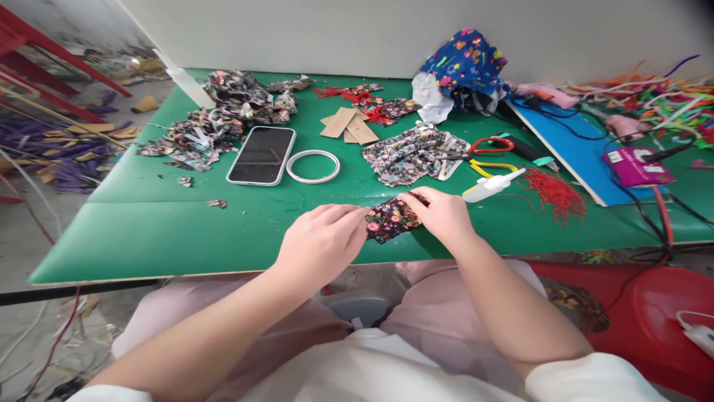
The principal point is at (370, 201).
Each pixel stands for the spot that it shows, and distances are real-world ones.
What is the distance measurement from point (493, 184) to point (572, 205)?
0.686 ft

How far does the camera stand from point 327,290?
82.9 centimetres

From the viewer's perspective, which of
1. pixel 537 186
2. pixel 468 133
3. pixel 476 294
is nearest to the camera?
pixel 476 294

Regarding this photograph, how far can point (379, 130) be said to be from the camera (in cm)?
35.7

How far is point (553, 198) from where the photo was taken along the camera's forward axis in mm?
315

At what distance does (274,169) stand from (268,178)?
0.075 ft

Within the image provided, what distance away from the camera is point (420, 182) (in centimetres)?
30.6

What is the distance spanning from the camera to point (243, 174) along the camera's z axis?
0.267 m

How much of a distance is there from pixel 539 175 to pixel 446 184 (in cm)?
19.7

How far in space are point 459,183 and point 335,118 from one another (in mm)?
293

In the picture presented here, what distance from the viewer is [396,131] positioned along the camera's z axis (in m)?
0.365

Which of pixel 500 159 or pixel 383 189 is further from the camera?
pixel 500 159

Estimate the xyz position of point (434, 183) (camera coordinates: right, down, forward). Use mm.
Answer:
(112, -42, 308)

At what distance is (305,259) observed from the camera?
0.149 meters

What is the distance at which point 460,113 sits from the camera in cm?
41.6

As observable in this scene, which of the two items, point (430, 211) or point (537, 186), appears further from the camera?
point (537, 186)

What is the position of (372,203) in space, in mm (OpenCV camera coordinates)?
(3, 2, 277)

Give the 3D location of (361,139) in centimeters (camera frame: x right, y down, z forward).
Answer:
(-1.7, -15.8, 33.4)

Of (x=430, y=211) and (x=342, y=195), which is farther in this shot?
(x=342, y=195)

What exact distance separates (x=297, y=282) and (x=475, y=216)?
0.280 m

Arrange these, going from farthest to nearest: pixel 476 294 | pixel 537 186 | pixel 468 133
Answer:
pixel 468 133, pixel 537 186, pixel 476 294

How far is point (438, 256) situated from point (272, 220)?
24.4 centimetres

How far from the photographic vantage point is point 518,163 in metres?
0.356
